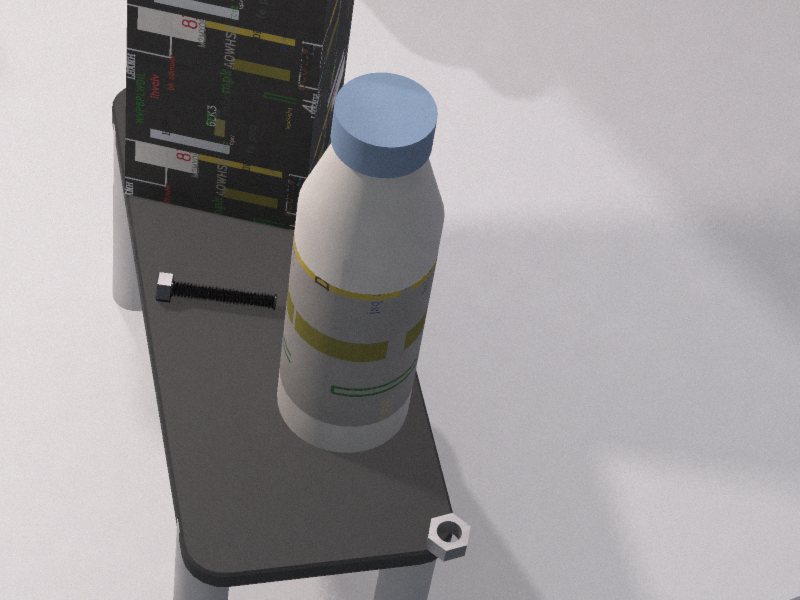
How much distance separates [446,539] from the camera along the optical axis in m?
0.681

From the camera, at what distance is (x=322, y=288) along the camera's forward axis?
2.092 feet

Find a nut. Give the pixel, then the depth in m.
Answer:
[449,527], 0.680 m

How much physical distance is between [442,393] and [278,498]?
17.2cm

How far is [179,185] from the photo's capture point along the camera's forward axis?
74.9 centimetres

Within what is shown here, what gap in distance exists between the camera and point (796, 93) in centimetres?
97.7

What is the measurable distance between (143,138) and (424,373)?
175mm

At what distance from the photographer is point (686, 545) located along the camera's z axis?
0.810 meters

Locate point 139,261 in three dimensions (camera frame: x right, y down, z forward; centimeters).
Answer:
(-9.2, -1.4, 74.0)

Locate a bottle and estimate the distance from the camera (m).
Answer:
[362,268], 0.624 m

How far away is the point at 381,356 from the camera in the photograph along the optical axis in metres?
0.659

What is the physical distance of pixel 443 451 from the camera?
2.709 feet

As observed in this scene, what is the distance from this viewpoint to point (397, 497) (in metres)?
0.689

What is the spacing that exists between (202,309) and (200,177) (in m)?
0.049

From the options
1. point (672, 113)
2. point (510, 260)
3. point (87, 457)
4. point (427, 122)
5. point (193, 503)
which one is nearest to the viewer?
point (427, 122)

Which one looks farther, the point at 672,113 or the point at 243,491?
the point at 672,113

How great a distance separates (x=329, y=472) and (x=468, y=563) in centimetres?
12.1

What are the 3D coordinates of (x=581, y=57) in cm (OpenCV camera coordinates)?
(8.5, -11.3, 97.7)

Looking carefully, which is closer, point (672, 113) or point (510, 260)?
point (510, 260)
